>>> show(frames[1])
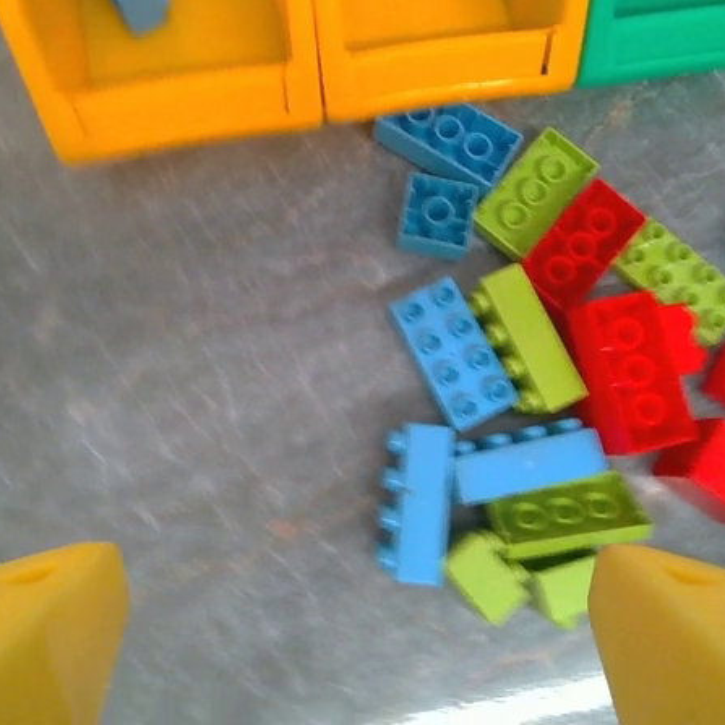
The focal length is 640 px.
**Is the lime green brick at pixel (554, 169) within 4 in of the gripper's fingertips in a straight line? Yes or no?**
no

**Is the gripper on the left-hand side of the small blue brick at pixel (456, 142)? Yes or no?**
yes

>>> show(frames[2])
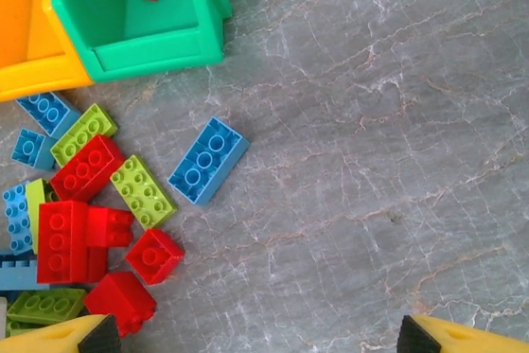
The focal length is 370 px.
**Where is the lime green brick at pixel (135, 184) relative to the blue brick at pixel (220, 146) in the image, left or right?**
left

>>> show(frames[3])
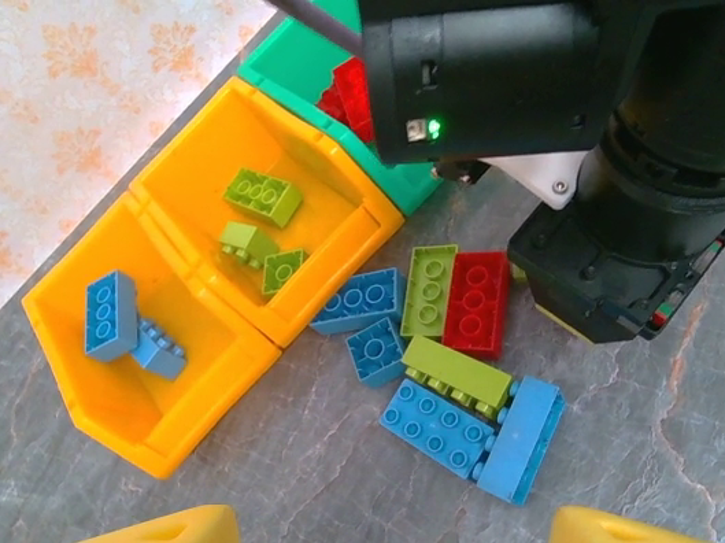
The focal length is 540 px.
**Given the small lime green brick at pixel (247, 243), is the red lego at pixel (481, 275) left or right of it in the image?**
right

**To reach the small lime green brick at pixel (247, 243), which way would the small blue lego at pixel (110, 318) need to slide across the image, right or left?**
right

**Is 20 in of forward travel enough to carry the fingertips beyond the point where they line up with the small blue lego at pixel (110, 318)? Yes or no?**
yes

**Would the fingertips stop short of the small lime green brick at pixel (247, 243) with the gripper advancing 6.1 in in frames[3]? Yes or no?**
yes

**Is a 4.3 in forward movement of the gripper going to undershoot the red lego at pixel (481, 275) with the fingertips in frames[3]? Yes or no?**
yes

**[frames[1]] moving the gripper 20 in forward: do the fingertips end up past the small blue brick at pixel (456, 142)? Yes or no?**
yes

